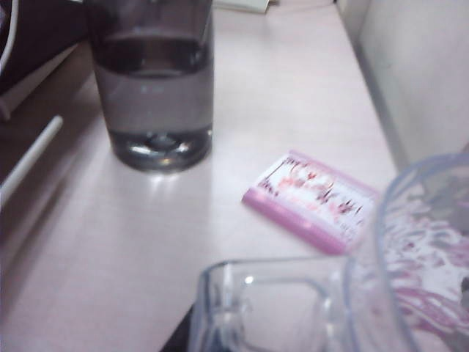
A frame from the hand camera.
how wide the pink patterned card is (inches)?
2.7 inches

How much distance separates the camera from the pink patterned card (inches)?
8.0 inches

